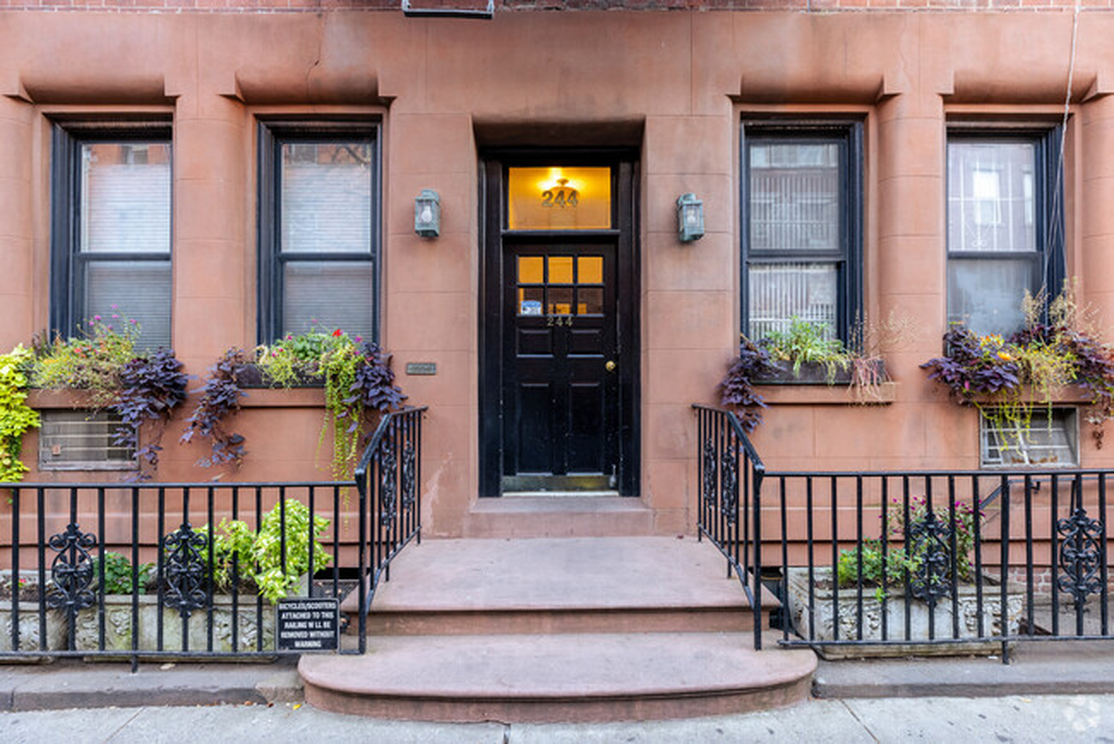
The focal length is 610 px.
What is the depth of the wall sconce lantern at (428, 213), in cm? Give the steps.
Opposite edges: (427, 188), (427, 238)
Physical size ~ 39.8 cm
Size in the image = 238 - 188 = 50 px
Depth = focal length * physical size / size in the image = 610 * 39.8 / 50 = 485.6 cm
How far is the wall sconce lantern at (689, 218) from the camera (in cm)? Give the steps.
Opposite edges: (687, 193), (691, 242)
Physical size ~ 39.7 cm
Size in the image = sqrt((691 - 687)**2 + (242 - 193)**2) = 49 px
Depth = focal length * physical size / size in the image = 610 * 39.7 / 49 = 494.2 cm
